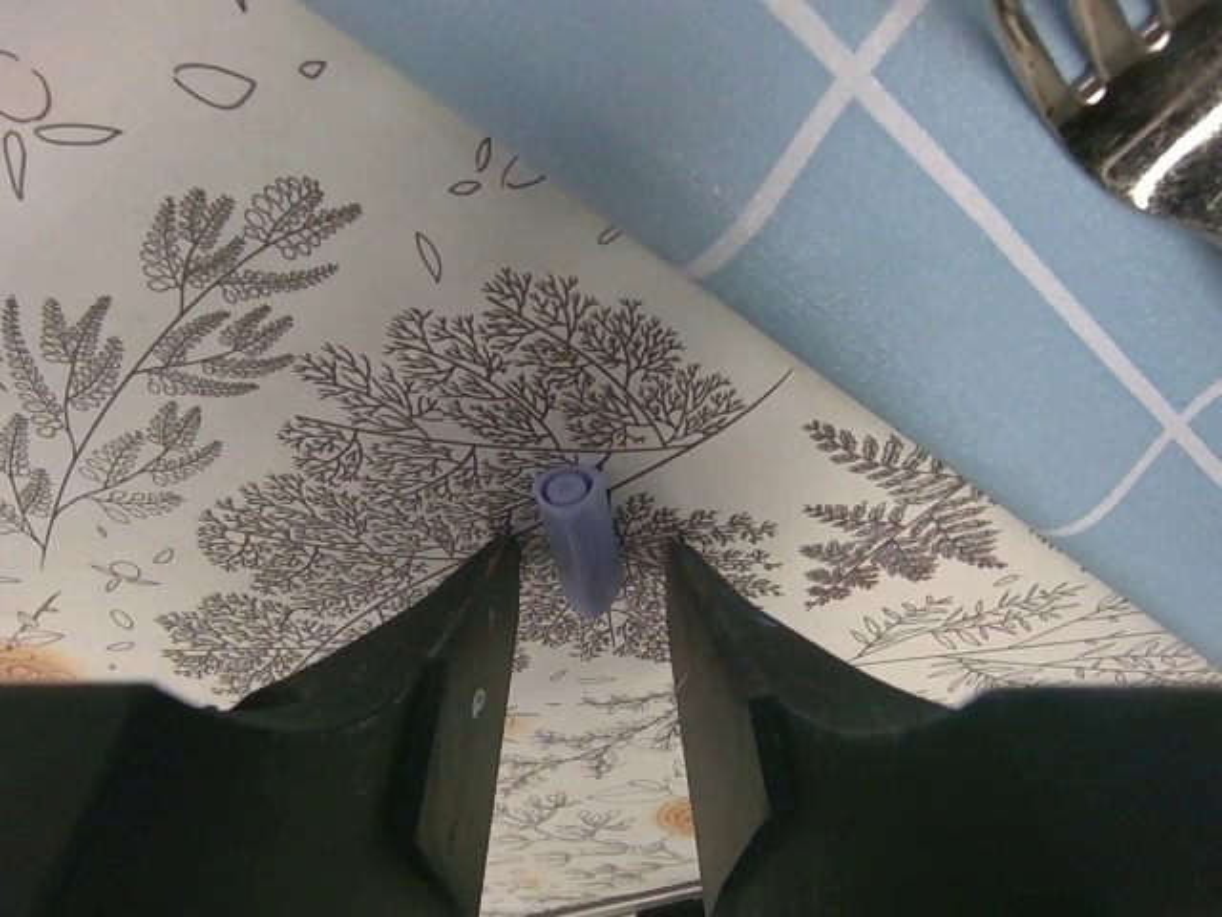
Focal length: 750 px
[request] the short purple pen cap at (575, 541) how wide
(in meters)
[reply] 0.012 m
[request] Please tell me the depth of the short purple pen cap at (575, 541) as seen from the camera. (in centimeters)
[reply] 13.2 cm
